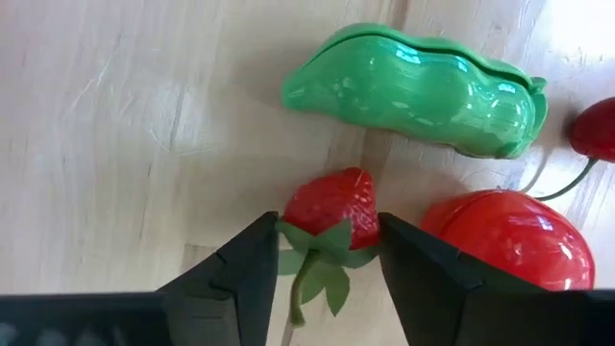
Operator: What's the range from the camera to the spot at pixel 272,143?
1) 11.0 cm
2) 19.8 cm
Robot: 1
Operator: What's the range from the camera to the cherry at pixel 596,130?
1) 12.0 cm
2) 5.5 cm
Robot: 1
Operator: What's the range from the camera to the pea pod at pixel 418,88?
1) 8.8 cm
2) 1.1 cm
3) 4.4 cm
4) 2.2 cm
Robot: 1
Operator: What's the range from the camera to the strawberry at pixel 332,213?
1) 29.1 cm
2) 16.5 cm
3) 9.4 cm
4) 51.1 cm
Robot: 3
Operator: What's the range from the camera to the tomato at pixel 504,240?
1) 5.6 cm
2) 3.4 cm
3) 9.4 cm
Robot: 3
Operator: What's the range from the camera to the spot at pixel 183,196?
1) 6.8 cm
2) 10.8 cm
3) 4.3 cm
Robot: 2
